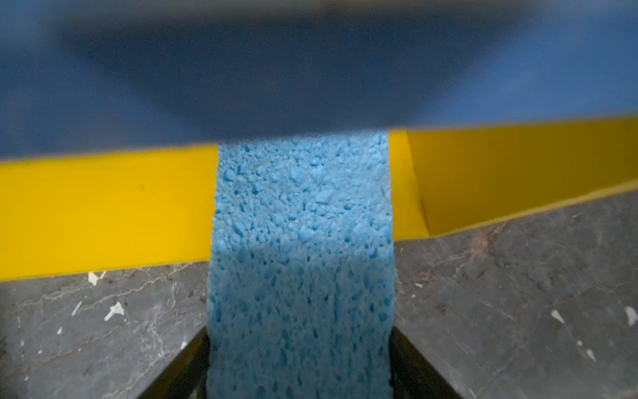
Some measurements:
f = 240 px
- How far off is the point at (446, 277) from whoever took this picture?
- 15.5 centimeters
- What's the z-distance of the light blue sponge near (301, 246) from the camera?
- 7.8 centimeters
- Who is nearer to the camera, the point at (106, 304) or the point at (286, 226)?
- The point at (286, 226)
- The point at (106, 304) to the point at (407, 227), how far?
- 18.6 centimeters
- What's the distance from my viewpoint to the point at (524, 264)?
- 16.3 centimeters
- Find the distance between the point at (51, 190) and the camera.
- 13.3 centimeters
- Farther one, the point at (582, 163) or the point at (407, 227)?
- The point at (407, 227)
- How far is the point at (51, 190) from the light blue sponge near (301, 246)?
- 16.8 centimeters
